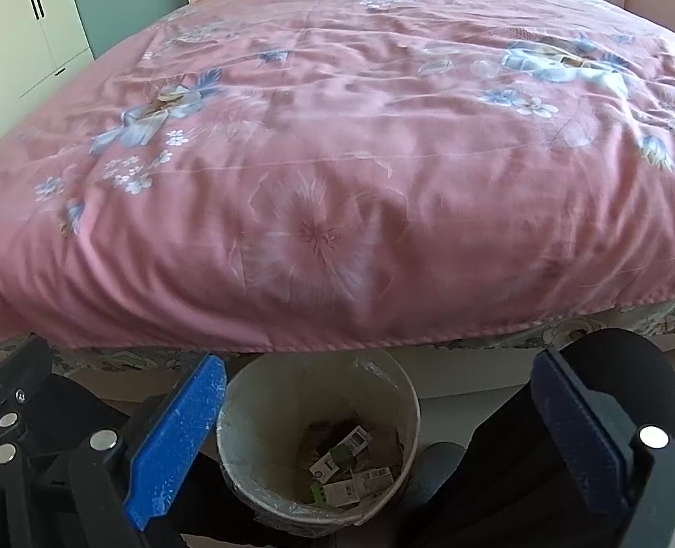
**Question:** Locate any trash and estimate the distance from the camera (mm).
**Answer:** 346,464, 623 mm

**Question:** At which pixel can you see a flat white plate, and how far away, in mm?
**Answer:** not in view

